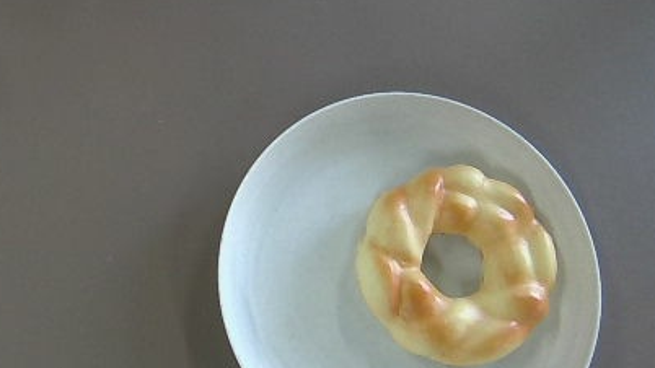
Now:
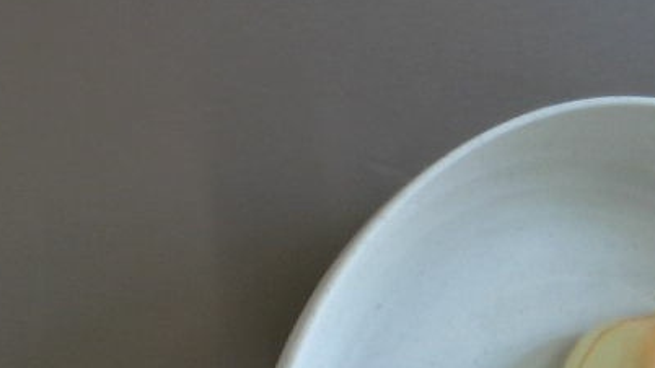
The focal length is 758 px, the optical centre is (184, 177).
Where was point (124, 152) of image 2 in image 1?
[194, 149]
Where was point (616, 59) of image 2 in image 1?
[390, 83]
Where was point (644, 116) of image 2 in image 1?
[402, 104]
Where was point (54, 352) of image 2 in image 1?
[179, 230]
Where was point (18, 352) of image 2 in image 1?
[165, 232]
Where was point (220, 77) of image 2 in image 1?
[228, 114]
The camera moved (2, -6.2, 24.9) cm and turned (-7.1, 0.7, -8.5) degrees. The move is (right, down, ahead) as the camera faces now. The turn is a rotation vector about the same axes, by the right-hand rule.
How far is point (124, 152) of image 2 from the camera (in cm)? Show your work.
In image 1: (194, 149)
Lens distortion: small
Without the rotation = (194, 149) rotated by (7.1, -0.7, 8.5) degrees = (196, 56)
Parallax in y = 56 − 152 = -96 px
Pixels from centre = 56 − 177 = -121 px
Depth = (focal length × move down − pixels from centre × move ahead) ÷ parallax = (758 × (-6.2) − (-121) × 24.9) ÷ (-96) = (-4699.6 − (-3012.9)) ÷ (-96) = -1686.7 ÷ (-96) = 17.6 cm
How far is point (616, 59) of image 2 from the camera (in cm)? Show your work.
In image 1: (390, 83)
Lens distortion: small
Without the rotation = (390, 83) rotated by (7.1, -0.7, 8.5) degrees = (403, 18)
Parallax in x = 403 − 616 = -213 px
Pixels from centre = 403 − 184 = 219 px
Depth = (focal length × move right − pixels from centre × move ahead) ÷ parallax = (758 × 2 − 219 × 24.9) ÷ (-213) = (1516 − 5453.1) ÷ (-213) = -3937.1 ÷ (-213) = 18.5 cm
